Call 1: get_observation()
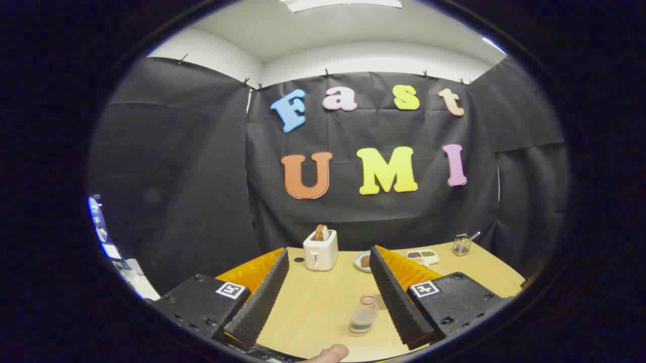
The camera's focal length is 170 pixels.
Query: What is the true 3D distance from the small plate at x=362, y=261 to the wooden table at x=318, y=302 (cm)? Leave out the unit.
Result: 33
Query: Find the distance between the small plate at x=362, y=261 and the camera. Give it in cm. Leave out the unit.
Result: 68
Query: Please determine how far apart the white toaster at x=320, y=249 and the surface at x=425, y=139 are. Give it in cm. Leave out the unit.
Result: 93
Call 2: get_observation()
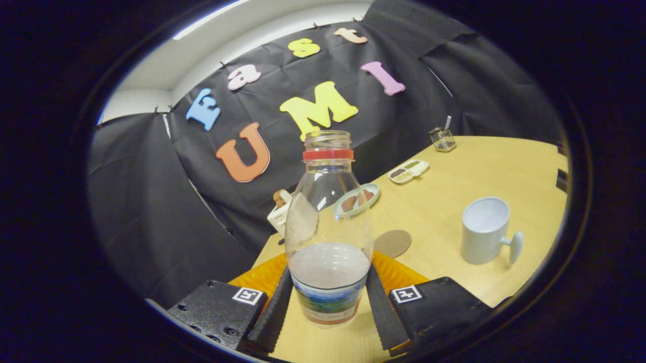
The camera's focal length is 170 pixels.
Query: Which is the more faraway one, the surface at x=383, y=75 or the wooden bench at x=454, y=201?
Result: surface at x=383, y=75
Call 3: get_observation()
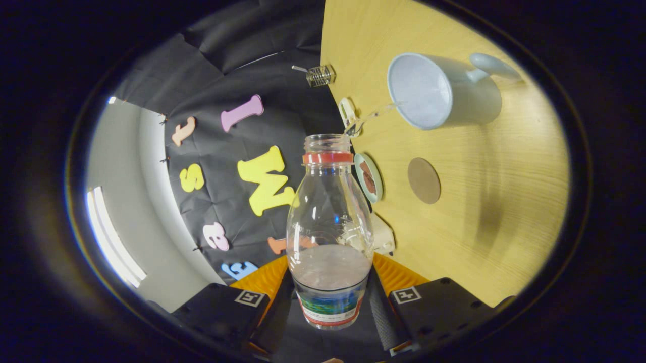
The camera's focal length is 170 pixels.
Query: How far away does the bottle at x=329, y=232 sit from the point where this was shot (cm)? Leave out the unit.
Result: 9
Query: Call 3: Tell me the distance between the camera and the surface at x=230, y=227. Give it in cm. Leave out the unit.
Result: 90
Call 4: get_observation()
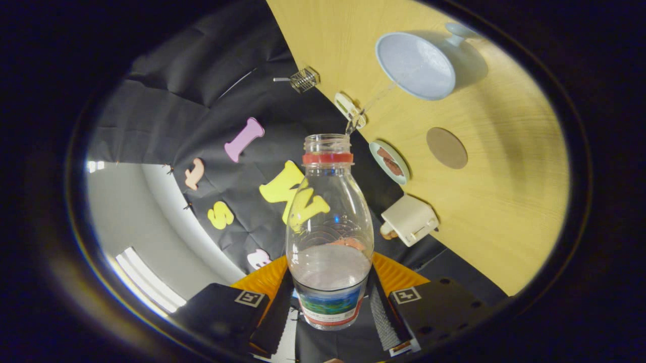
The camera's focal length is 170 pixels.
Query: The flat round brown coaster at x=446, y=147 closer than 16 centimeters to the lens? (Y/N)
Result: N
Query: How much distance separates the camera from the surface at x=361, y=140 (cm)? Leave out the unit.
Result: 73
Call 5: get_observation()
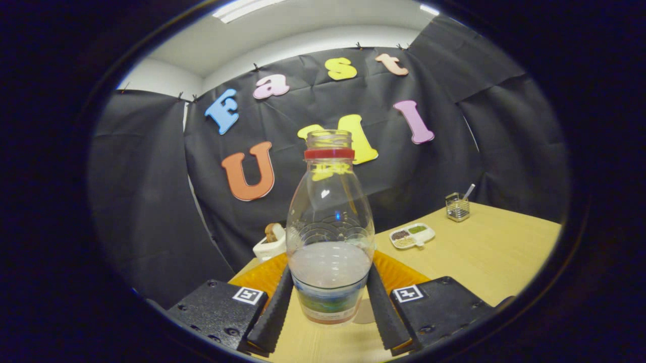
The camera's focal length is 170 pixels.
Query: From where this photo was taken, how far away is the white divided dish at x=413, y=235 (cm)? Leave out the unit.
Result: 51
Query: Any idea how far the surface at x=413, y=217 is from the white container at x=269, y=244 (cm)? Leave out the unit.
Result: 68
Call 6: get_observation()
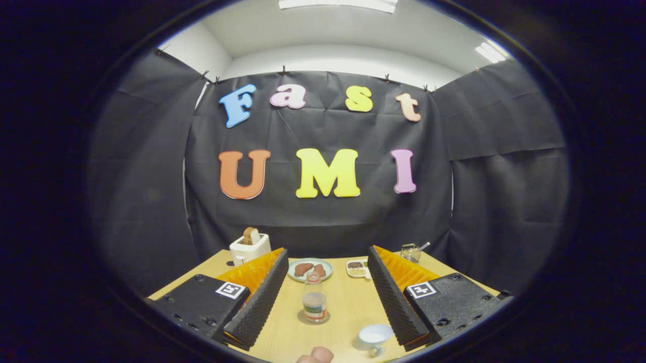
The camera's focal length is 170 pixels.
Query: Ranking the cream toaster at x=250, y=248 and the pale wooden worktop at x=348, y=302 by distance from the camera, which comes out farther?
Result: cream toaster
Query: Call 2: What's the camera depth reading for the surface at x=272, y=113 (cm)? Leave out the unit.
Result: 77
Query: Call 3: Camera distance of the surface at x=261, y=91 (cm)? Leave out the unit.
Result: 74
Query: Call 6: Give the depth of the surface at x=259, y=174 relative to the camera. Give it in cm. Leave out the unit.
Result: 82
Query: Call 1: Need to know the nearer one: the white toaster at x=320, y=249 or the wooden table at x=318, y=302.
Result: wooden table
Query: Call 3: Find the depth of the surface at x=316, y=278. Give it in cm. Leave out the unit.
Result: 9
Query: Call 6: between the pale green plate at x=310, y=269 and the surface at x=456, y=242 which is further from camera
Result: surface at x=456, y=242
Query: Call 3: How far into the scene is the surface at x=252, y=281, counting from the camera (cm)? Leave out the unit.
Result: 8
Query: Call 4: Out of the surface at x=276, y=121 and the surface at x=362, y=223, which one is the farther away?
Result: surface at x=276, y=121
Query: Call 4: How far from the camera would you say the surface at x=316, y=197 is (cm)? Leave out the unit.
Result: 9
